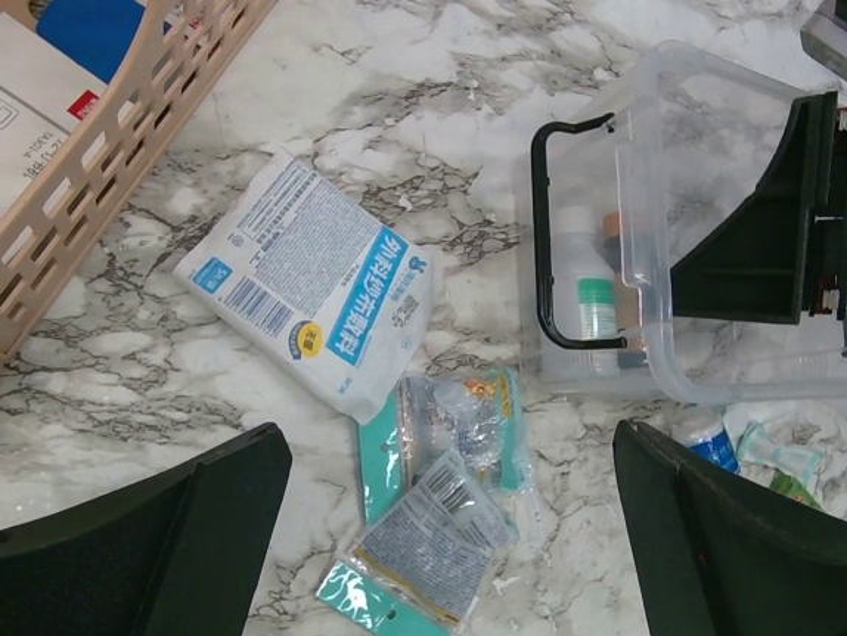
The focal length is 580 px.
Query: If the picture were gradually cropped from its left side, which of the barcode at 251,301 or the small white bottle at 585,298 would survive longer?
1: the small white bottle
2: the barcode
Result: 1
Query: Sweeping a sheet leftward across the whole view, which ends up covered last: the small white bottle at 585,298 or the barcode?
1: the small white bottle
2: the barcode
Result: 2
